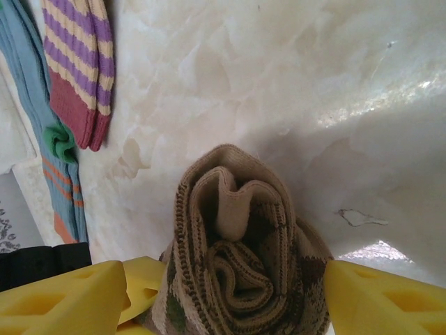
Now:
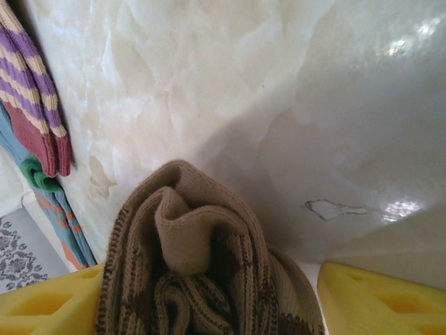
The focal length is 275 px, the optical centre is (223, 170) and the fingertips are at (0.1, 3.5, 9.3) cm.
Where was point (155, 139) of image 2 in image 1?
[212, 136]
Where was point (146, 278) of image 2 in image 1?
[206, 243]
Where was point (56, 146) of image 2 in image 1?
[96, 122]
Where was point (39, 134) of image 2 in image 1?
[85, 108]
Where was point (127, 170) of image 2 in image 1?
[168, 158]
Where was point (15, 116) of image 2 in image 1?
[60, 86]
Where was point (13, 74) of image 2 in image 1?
[79, 51]
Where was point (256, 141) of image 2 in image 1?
[311, 156]
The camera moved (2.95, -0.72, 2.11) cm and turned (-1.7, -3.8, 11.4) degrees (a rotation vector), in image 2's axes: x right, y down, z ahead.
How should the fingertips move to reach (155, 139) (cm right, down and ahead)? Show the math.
In image 1: (212, 136)
Lens distortion: small
With the camera's turn undone = (212, 136) rotated by (1.7, 3.8, -11.4) degrees = (223, 129)
Parallax in x = 223 - 155 = 68 px
Pixels from centre = 223 - 223 = 0 px
Depth = (focal length * move right - pixels from centre * move ahead) / parallax = (275 * 2.95 - 0 * 2.11) / 68 = (811.25 - 0) / 68 = 811.25 / 68 = 11.9 cm
Right of the camera = (x - centre x) * depth / focal length = (155 - 223) * 11.9 / 275 = -2.9 cm
Down from the camera = (y - centre y) * depth / focal length = (139 - 170) * 11.9 / 275 = -1.3 cm
From the fingertips = (right, down, depth) - fingertips = (-2.9, -1.3, 11.9) - (0.1, 3.5, 9.3) = (-3.0, -4.8, 2.6) cm
If I closed now, would that point be between the fingertips? no
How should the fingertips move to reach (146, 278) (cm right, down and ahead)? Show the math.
In image 1: (206, 243)
Lens distortion: small
With the camera's turn undone = (206, 243) rotated by (1.7, 3.8, -11.4) degrees = (238, 234)
Parallax in x = 238 - 146 = 92 px
Pixels from centre = 238 - 223 = 15 px
Depth = (focal length * move right - pixels from centre * move ahead) / parallax = (275 * 2.95 - 15 * 2.11) / 92 = (811.25 - 31.65) / 92 = 779.6 / 92 = 8.5 cm
Right of the camera = (x - centre x) * depth / focal length = (146 - 223) * 8.5 / 275 = -2.4 cm
Down from the camera = (y - centre y) * depth / focal length = (278 - 170) * 8.5 / 275 = 3.3 cm
From the fingertips = (right, down, depth) - fingertips = (-2.4, 3.3, 8.5) - (0.1, 3.5, 9.3) = (-2.5, -0.2, -0.8) cm
If I closed now, would that point be between the fingertips? maybe
